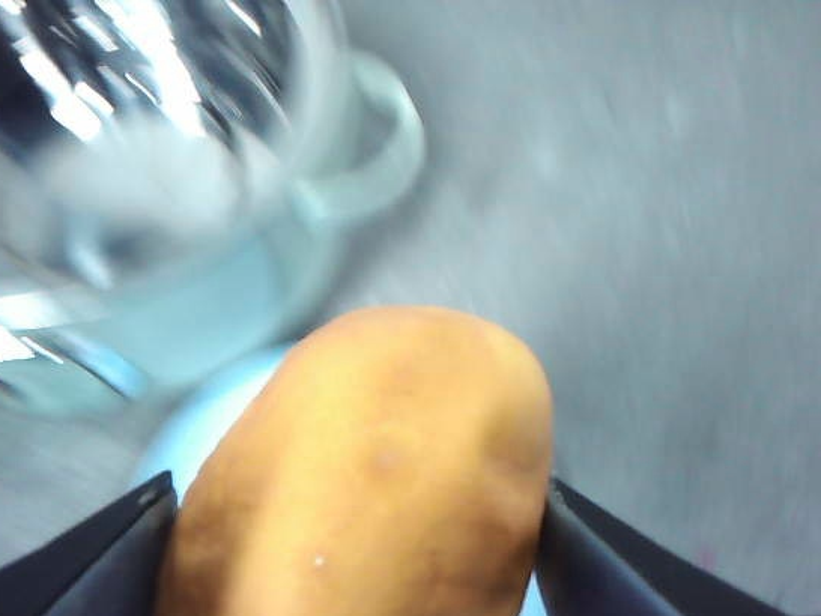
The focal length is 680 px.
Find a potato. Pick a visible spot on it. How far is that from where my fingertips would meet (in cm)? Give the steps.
Where the fingertips would meet: pixel (351, 488), depth ≈ 13.4 cm
Potato: pixel (358, 522), depth ≈ 9.3 cm
Forward = object depth - fingertip depth = 9.3 - 13.4 = -4.1 cm
Right of the fingertips ≈ 0.1 cm
Down from the fingertips ≈ -0.3 cm
Distance = √(forward² + right² + down²) = √((-4.1)² + 0.1² + (-0.3)²) = 4.1 cm
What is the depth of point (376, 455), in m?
0.098
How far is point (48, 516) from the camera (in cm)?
33.9
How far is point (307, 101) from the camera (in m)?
0.264
